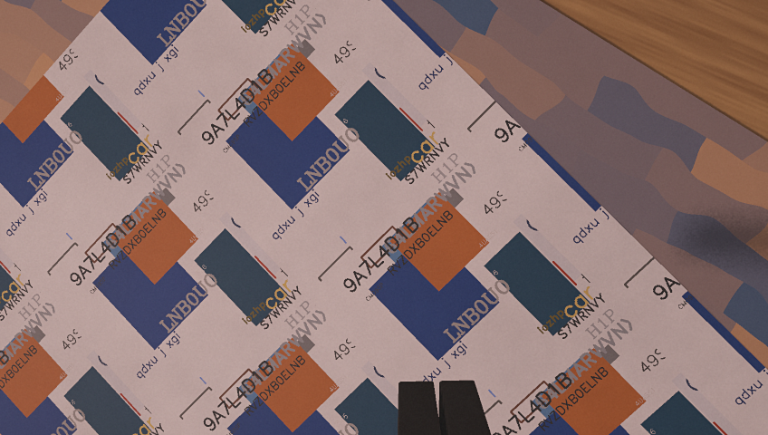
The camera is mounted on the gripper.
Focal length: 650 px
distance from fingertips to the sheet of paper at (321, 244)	10.8 cm
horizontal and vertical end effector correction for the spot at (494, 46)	2.8 cm right; 5.0 cm up
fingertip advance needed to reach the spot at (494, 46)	11.7 cm
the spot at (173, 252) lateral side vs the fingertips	Left
